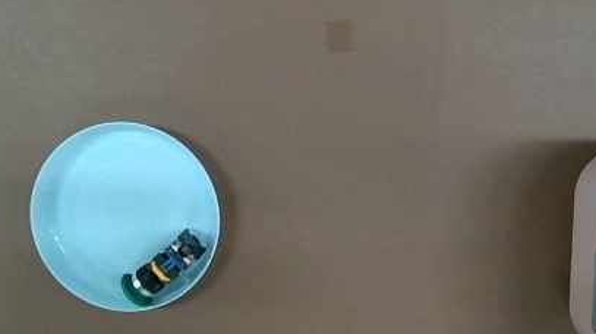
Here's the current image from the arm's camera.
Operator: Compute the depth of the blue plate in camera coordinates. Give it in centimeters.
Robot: 55.9 cm
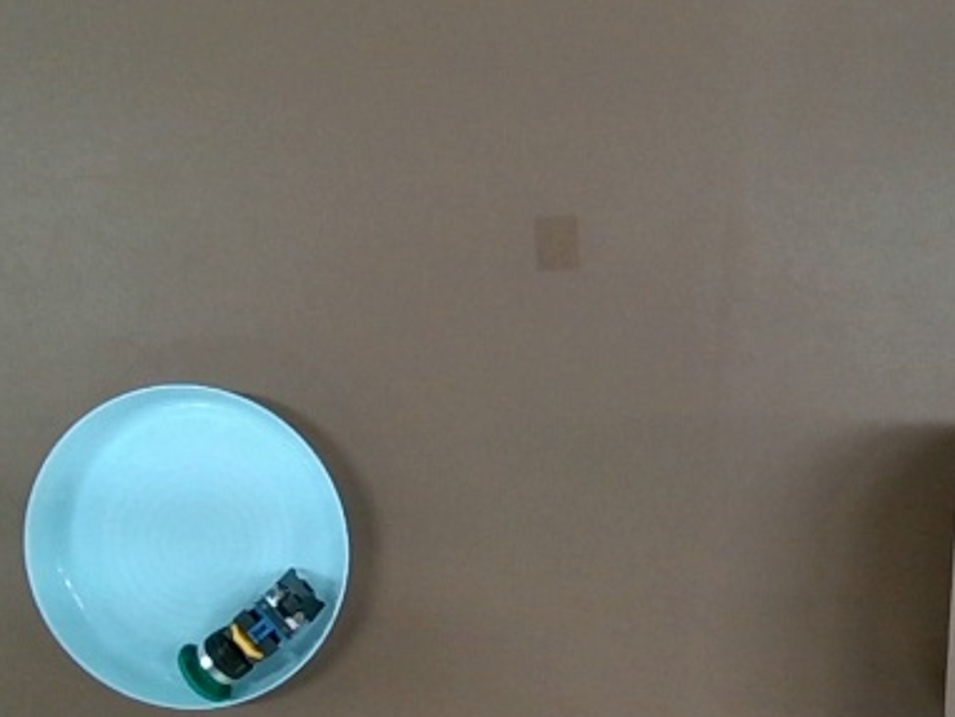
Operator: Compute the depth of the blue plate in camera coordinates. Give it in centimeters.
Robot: 55.9 cm
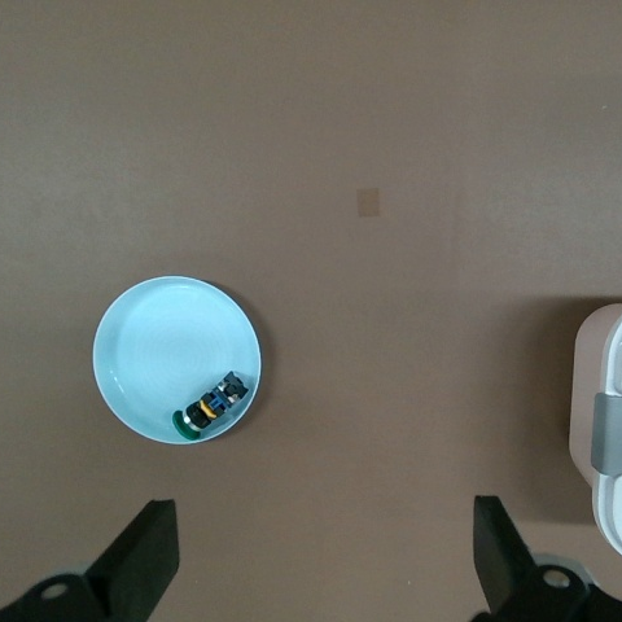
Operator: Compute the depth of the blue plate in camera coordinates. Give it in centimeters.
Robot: 55.9 cm
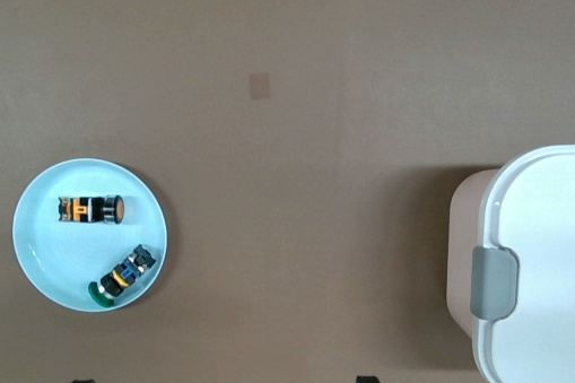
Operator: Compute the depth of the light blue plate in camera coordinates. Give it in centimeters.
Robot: 54.2 cm
